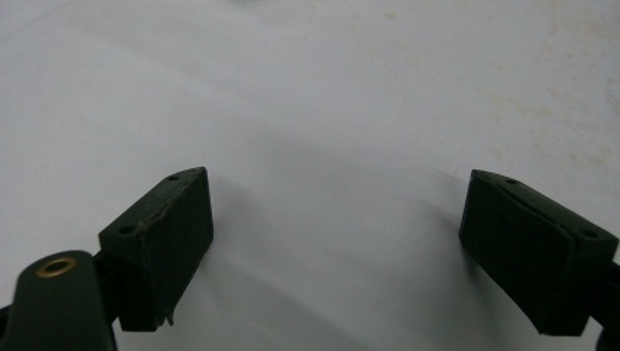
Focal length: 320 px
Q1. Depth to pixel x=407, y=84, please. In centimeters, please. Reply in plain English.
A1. The camera sees pixel x=407, y=84 at a depth of 13.3 centimeters.

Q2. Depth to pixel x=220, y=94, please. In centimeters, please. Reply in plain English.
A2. The camera sees pixel x=220, y=94 at a depth of 13.0 centimeters.

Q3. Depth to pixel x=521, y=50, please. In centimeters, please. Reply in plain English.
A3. The camera sees pixel x=521, y=50 at a depth of 14.2 centimeters.

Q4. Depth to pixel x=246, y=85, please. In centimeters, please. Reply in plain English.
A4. The camera sees pixel x=246, y=85 at a depth of 13.2 centimeters.

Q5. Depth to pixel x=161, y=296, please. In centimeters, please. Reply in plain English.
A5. The camera sees pixel x=161, y=296 at a depth of 6.5 centimeters.

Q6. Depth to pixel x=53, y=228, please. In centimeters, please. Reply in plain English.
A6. The camera sees pixel x=53, y=228 at a depth of 10.4 centimeters.

